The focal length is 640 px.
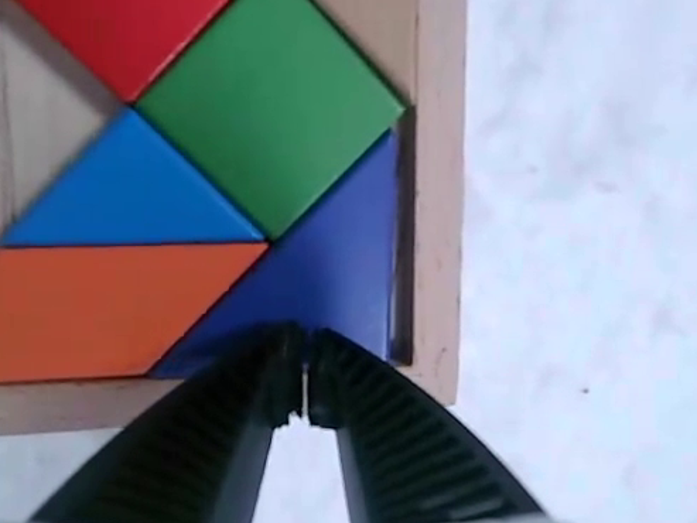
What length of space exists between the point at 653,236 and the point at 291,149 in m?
0.080

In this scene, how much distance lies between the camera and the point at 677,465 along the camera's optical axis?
14.6 centimetres

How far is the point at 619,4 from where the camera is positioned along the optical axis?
0.131 meters

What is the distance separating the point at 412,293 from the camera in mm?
125

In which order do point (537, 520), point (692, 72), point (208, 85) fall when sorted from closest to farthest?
point (537, 520)
point (208, 85)
point (692, 72)

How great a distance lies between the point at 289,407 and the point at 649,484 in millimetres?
87

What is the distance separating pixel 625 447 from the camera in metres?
0.143

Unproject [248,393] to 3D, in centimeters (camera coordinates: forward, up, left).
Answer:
(10.6, -2.2, 1.7)

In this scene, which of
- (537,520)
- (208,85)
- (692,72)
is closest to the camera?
(537,520)

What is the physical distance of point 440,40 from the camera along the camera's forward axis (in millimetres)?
118

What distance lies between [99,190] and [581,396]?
10.7 cm

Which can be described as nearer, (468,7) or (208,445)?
(208,445)

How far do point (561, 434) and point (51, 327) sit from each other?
107mm

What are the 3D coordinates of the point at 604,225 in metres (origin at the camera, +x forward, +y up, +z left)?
(0.136, 0.008, -0.054)

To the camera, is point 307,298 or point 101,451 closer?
point 101,451

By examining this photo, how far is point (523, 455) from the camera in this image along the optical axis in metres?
0.140

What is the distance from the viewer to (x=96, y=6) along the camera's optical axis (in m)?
0.106

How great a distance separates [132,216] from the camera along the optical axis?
0.372 ft

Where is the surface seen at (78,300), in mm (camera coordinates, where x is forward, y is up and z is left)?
(115, -7, 49)

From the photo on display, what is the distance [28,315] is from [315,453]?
0.204 feet

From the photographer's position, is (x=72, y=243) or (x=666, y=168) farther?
(x=666, y=168)

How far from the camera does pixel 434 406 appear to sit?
0.344ft

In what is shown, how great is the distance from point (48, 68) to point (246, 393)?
0.219ft
